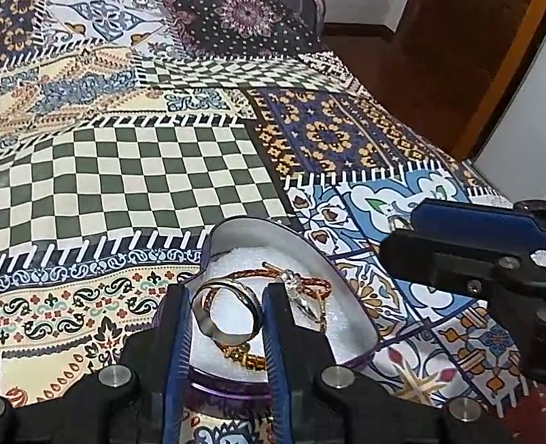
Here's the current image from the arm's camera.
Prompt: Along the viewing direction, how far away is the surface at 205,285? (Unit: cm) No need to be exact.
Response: Approximately 19cm.

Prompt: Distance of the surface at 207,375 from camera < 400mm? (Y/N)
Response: Y

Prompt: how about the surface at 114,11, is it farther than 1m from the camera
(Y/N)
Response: N

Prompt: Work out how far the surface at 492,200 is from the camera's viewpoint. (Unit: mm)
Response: Depth: 364mm.

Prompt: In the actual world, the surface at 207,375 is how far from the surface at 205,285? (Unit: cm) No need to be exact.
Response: Around 5cm.

